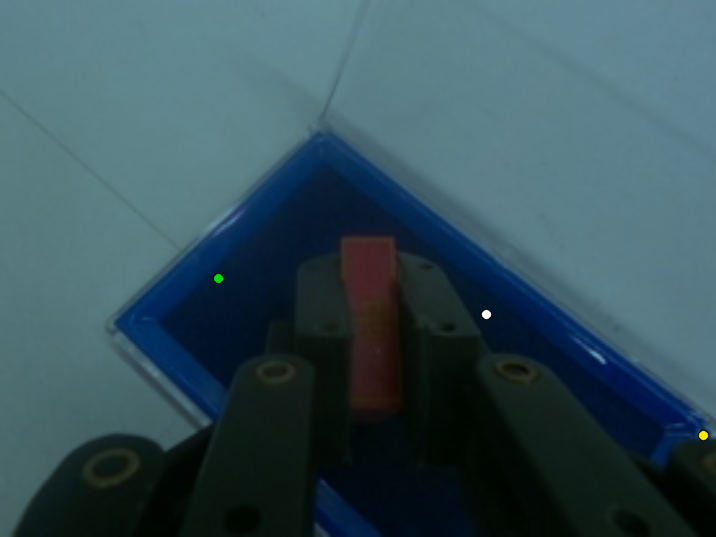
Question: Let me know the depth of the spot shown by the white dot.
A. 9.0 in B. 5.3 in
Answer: B

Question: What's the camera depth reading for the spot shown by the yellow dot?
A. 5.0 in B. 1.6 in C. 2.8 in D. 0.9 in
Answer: A

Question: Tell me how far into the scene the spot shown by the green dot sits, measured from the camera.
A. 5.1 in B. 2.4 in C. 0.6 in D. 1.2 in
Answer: A

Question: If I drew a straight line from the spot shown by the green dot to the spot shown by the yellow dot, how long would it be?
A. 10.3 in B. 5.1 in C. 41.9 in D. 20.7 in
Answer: B

